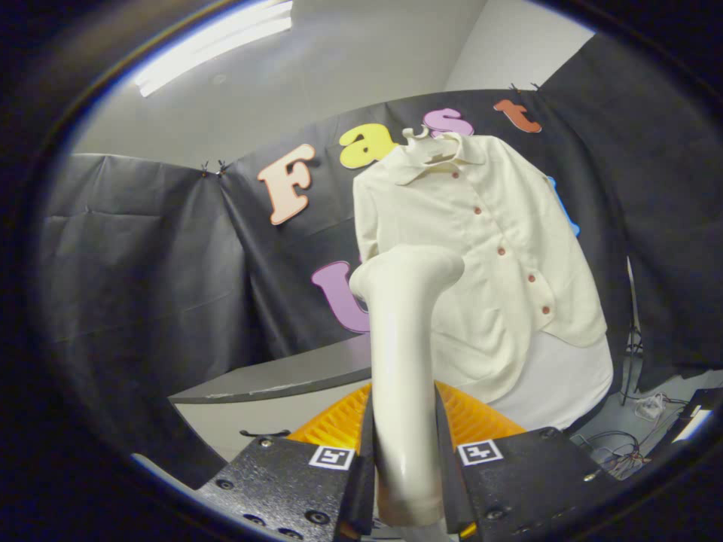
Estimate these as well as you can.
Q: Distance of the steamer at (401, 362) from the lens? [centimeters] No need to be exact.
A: 12cm
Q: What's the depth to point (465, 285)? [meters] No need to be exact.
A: 0.40m
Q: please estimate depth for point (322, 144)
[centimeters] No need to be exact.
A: 90cm
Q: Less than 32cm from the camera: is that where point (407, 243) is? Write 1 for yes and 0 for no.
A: 0
